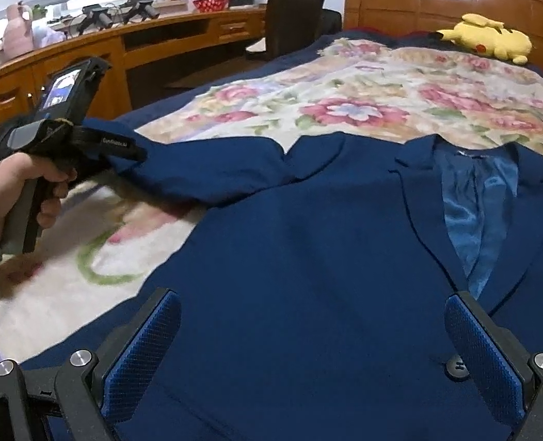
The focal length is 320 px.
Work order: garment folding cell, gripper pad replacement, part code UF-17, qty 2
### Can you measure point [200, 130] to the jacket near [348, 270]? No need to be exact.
About 17 in

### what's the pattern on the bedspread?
Floral print

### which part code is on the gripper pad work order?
The part code is UF-17.

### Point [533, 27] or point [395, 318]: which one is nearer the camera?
Point [395, 318]

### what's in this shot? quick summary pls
A dark blue garment is spread out on a bed, with a hand holding a black gripper device at the left and a yellow plush toy at the back.

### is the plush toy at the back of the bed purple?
No, it's yellow.

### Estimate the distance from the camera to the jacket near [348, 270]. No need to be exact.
About 10 in

